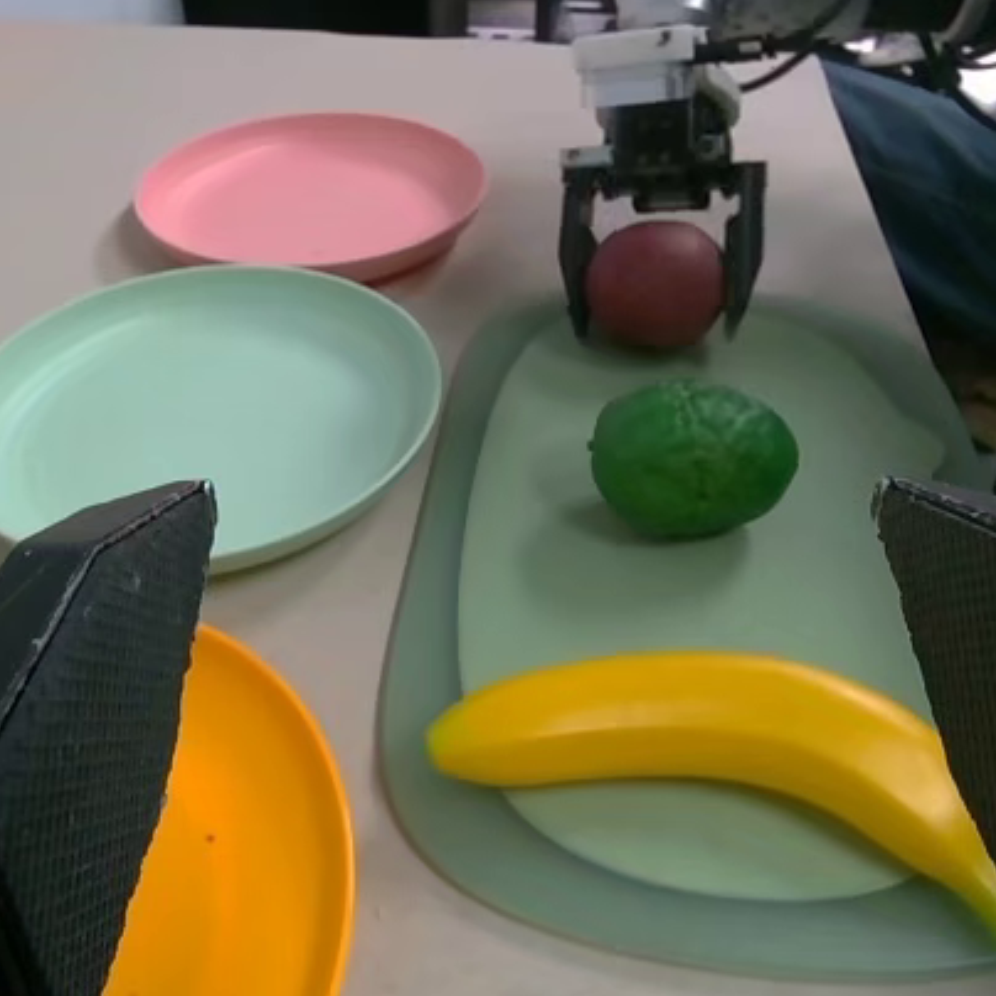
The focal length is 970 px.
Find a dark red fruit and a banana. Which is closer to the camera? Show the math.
Dark red fruit: pixel (652, 287), depth: about 40.3 cm
Banana: pixel (763, 721), depth: about 25.2 cm
Depths: 25.2 < 40.3
Closer to the camera: banana
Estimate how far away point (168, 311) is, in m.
0.44
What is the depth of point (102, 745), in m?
0.07
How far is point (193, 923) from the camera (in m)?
0.24
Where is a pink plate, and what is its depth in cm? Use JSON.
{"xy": [356, 195], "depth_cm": 55.7}
